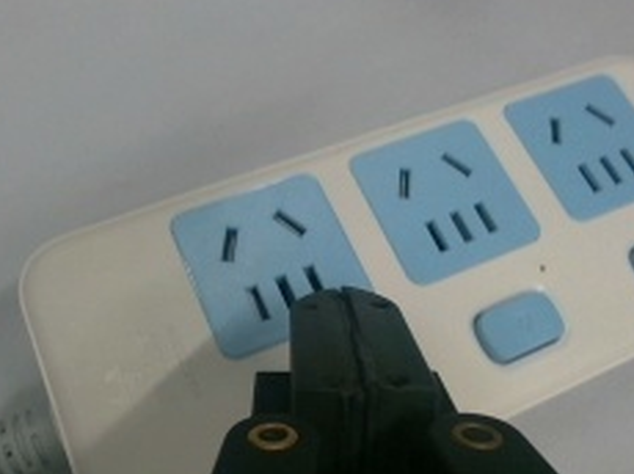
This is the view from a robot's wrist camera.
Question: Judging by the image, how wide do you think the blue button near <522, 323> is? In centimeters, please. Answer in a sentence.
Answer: The real-world width of the blue button near <522, 323> is close to 1.2 centimetres.

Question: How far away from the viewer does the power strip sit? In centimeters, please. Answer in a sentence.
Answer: The power strip has a depth from the camera of 13.6 centimetres.

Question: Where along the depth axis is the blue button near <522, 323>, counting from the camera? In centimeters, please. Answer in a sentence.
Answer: The distance from the camera to the blue button near <522, 323> is 12.6 centimetres.

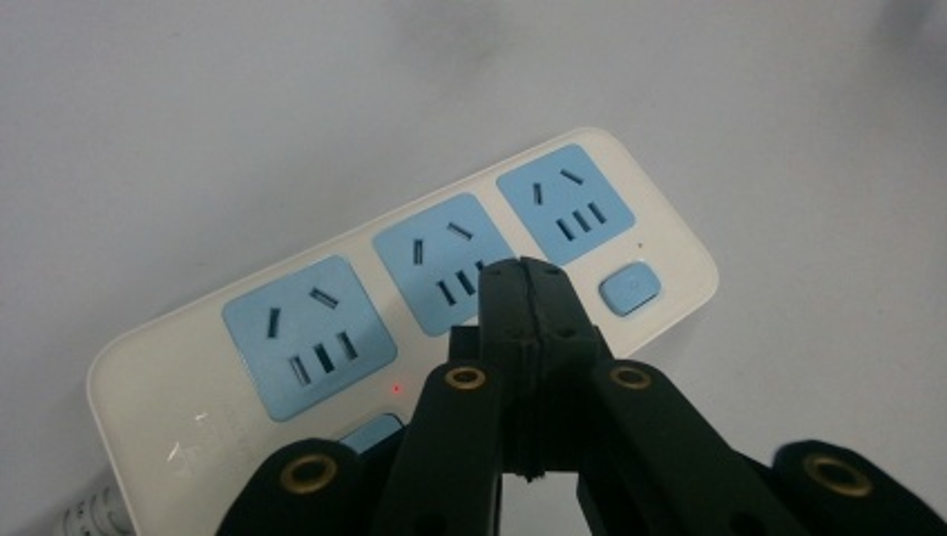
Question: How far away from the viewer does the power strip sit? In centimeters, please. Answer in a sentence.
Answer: The power strip has a depth from the camera of 12.2 centimetres.

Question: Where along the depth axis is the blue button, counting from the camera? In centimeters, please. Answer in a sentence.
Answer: The distance from the camera to the blue button is 14.4 centimetres.

